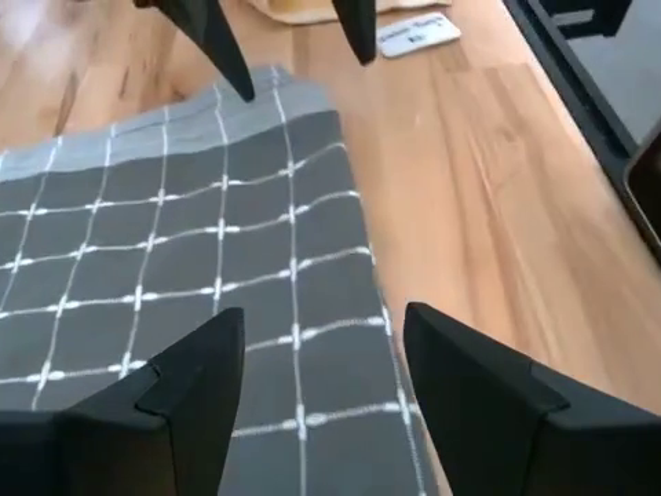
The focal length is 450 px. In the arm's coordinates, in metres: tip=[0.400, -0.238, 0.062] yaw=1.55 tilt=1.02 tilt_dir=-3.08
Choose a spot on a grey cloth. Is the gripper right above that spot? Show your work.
Grey cloth: pixel (43, 256)
Going straight down, the gripper lands at: (339, 420)
Gap right in the picture ~ -0.149 m
Gap up in the picture ~ 0.090 m
Picture right, in the arm's axes = (cos(yaw), sin(yaw)) = (cos(1.55), sin(1.55)) = (0.021, 1.000)
Picture up, in the arm's axes = (-sin(yaw), cos(yaw)) = (-1.000, 0.021)
Move = gap right * picture right + gap up * picture up = -0.149 * (0.021, 1.000) + 0.090 * (-1.000, 0.021) = (-0.093, -0.147) m
New position = tip + move = (0.400, -0.238) + (-0.093, -0.147) = (0.307, -0.385) m
Length of the move = sqrt((-0.093)**2 + (-0.147)**2) = 0.174 m
Lined up (within 0.02 m)? 0.174 >= 0.02, so no
